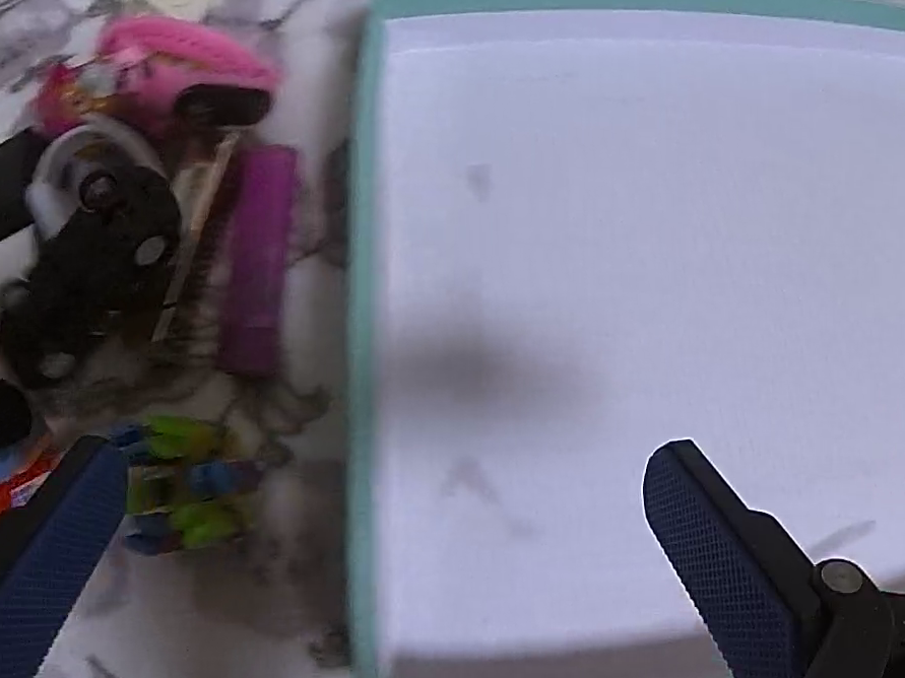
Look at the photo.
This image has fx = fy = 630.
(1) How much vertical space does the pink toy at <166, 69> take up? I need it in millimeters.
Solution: It's 52 millimeters tall.
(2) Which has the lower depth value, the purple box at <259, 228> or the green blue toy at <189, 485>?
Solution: It looks like the green blue toy is nearer.
